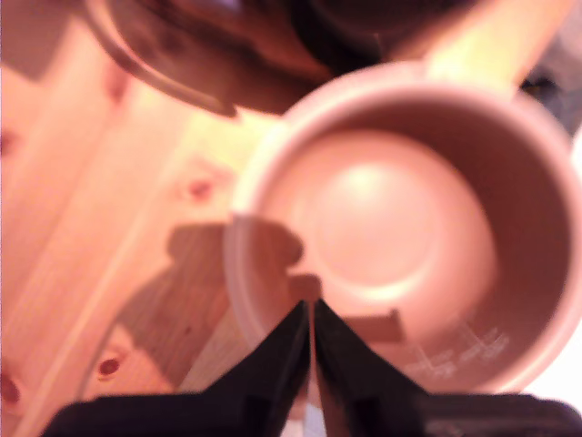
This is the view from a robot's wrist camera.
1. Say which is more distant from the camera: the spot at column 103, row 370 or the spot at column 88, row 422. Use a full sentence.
Comparing the spot at column 103, row 370 with the spot at column 88, row 422, the object at greater depth is the spot at column 103, row 370.
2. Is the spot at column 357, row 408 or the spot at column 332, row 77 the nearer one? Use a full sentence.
Of the spot at column 357, row 408 and the spot at column 332, row 77, the lower depth value goes to the spot at column 357, row 408.
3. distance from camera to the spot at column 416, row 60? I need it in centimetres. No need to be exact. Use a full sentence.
In camera coordinates, the spot at column 416, row 60 has a depth of 29 centimeters.
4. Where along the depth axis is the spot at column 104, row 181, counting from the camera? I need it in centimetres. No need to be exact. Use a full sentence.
The camera depth at the spot at column 104, row 181 is 31 centimeters.
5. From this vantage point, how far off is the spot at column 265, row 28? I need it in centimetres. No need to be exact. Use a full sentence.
Looking through the camera, the spot at column 265, row 28 is about 29 centimeters away.
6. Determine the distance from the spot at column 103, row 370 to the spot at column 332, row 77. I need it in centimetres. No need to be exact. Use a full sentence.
The straight-line distance between the spot at column 103, row 370 and the spot at column 332, row 77 is 28 centimeters.
